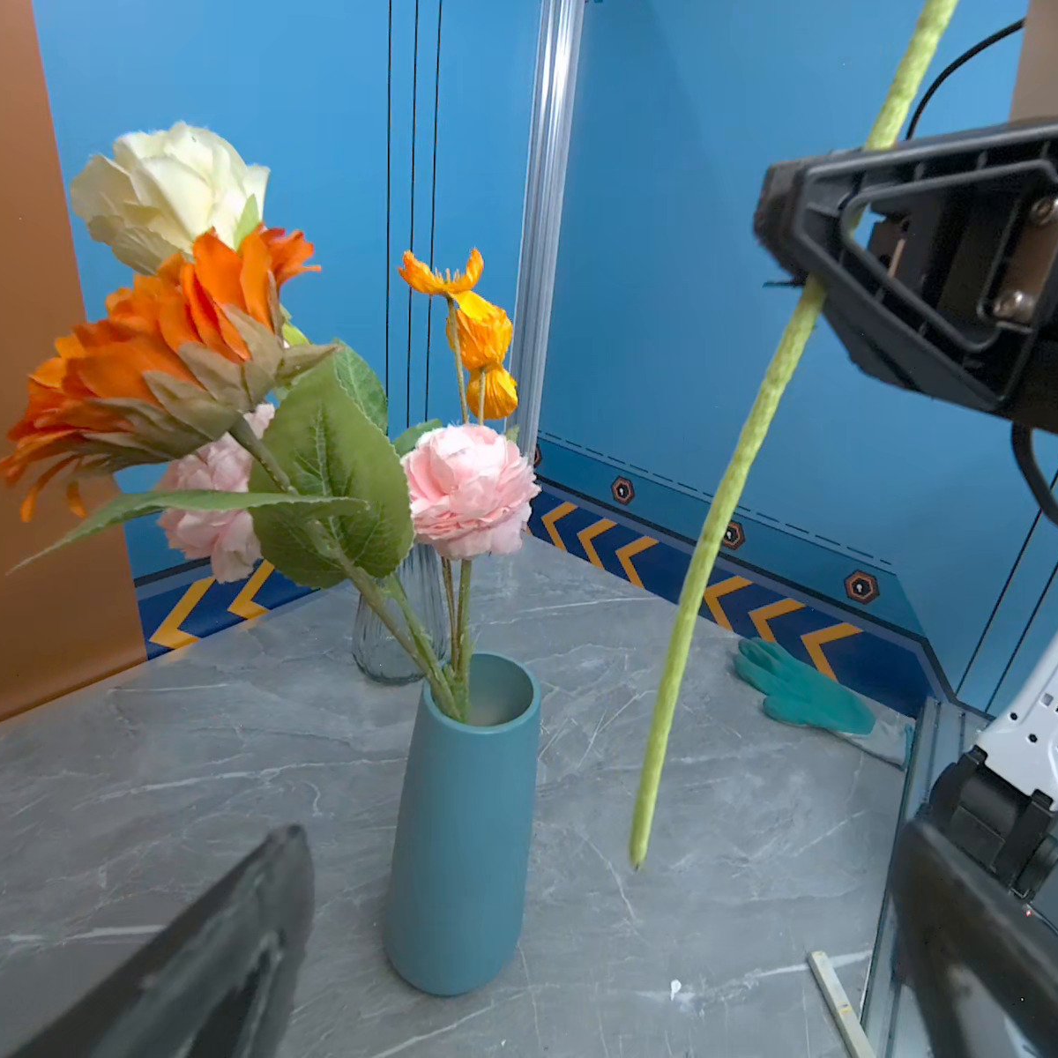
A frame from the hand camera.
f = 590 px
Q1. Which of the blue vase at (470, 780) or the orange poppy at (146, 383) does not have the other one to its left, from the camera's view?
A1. the orange poppy

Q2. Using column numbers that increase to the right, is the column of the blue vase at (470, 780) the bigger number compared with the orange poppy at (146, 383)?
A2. yes

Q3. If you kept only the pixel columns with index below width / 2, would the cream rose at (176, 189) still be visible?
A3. yes

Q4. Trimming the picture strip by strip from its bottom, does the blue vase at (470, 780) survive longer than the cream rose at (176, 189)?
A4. no

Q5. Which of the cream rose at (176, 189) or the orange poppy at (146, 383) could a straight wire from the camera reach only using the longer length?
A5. the cream rose

